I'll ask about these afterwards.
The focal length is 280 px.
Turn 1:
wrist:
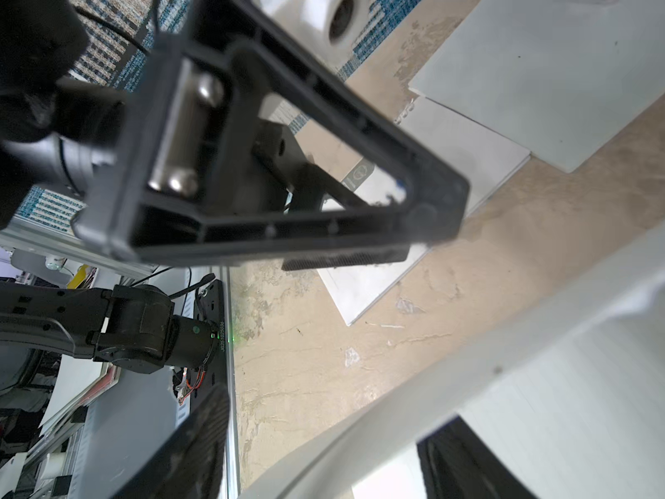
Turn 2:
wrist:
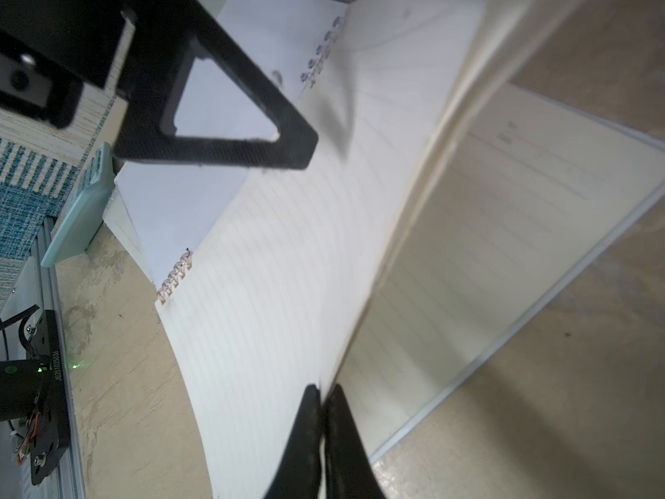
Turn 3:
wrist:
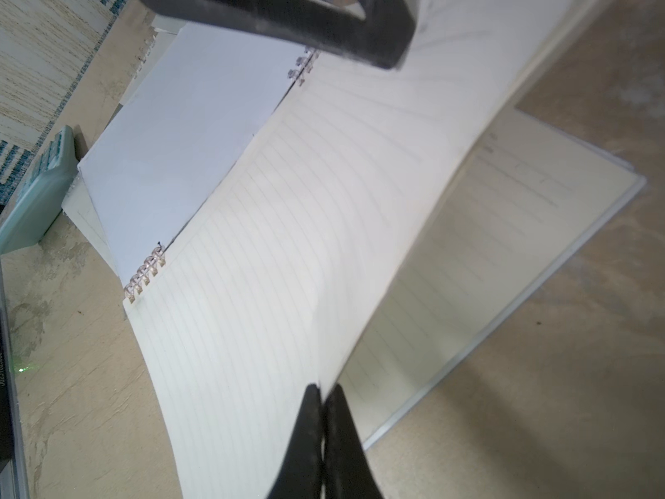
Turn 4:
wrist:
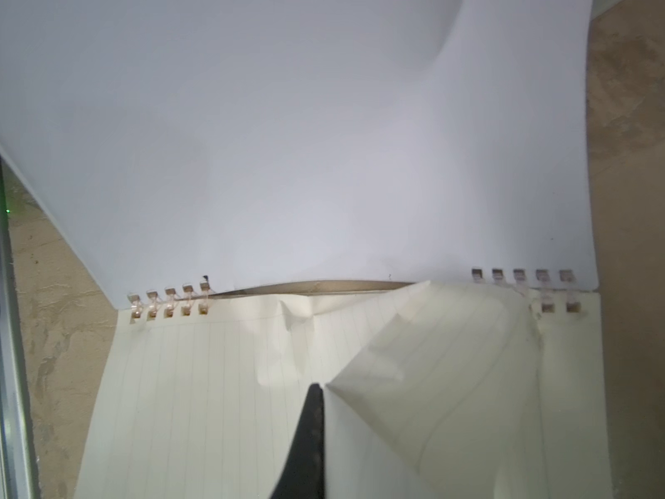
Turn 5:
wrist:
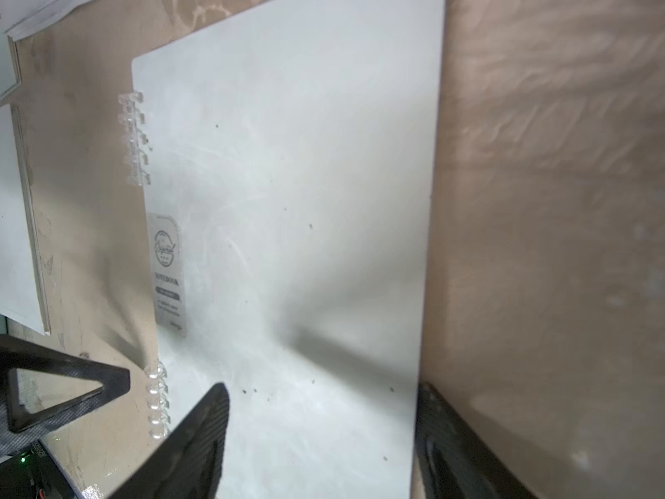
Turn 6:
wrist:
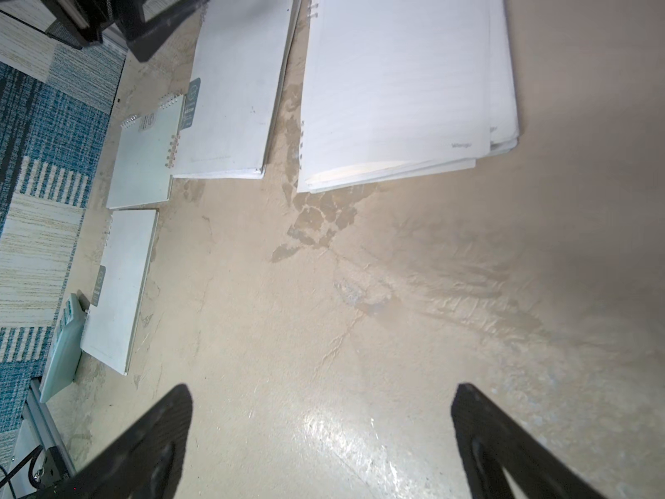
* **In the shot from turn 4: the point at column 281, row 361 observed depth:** 6 inches
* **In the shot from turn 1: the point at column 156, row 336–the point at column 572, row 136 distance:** 18 inches
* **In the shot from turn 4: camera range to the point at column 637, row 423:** 6 inches
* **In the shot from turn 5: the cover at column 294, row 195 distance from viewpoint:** 4 inches
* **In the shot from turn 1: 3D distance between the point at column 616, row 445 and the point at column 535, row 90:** 10 inches
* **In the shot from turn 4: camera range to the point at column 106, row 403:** 7 inches
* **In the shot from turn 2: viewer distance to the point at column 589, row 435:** 4 inches
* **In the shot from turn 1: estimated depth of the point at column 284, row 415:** 12 inches
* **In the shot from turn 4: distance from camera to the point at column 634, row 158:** 7 inches
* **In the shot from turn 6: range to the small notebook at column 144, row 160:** 17 inches
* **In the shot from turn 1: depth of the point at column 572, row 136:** 9 inches
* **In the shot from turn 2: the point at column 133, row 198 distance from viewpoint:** 12 inches
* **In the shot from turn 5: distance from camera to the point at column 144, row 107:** 6 inches
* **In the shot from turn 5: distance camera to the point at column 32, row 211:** 11 inches
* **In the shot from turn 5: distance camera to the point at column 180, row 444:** 3 inches
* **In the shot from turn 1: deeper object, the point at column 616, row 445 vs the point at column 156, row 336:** the point at column 156, row 336
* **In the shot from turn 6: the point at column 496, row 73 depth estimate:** 7 inches
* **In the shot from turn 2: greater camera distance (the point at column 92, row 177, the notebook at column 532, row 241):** the point at column 92, row 177
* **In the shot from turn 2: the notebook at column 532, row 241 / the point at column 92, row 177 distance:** 18 inches
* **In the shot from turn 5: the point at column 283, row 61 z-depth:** 4 inches
